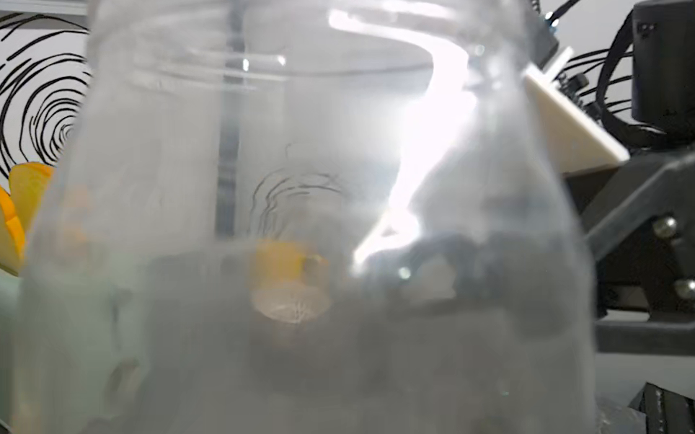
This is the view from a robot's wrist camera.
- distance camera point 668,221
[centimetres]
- 18.5 cm
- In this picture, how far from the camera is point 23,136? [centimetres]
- 60.3 cm
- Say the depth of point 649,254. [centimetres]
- 19.2 cm
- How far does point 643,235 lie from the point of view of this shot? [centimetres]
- 19.1 cm
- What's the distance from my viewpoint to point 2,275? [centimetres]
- 44.4 cm
